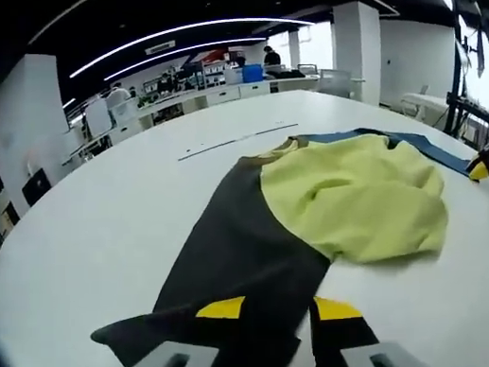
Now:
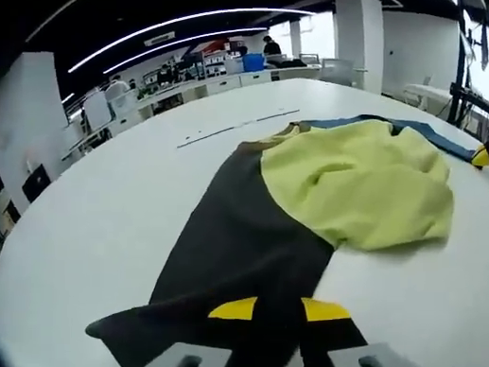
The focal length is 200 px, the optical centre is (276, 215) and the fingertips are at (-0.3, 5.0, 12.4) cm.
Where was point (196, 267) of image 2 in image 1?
[200, 277]
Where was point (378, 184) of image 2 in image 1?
[375, 199]
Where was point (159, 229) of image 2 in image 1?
[161, 238]
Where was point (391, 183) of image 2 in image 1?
[386, 197]
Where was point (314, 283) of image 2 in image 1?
[312, 293]
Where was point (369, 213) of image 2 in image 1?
[365, 226]
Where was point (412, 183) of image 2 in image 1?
[407, 197]
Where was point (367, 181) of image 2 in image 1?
[364, 195]
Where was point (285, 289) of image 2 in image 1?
[283, 300]
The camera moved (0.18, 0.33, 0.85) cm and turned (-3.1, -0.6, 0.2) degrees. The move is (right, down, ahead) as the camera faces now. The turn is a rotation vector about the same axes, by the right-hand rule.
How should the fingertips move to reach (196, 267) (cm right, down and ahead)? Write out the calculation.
In image 1: (200, 277)
Lens distortion: small
Without the rotation = (200, 277) rotated by (3.1, 0.6, -0.2) degrees = (204, 265)
Disparity in x = 204 - 196 = 8 px, too small to triangulate
Depth by eye ≈ 14.8 cm
Right of the camera ≈ -6.4 cm
Down from the camera ≈ 4.1 cm
From the fingertips = (right, down, depth) - fingertips = (-6.4, 4.1, 14.8) - (-0.3, 5.0, 12.4) = (-6.1, -0.9, 2.4) cm
Would the fingertips close on that exact spot? no
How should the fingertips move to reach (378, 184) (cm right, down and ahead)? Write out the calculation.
In image 1: (375, 199)
Lens distortion: too large to triangulate
Depth by eye ≈ 16.9 cm
Right of the camera ≈ 9.6 cm
Down from the camera ≈ -2.9 cm
From the fingertips = (right, down, depth) - fingertips = (9.6, -2.9, 16.9) - (-0.3, 5.0, 12.4) = (9.9, -7.9, 4.5) cm
Would the fingertips close on that exact spot? no
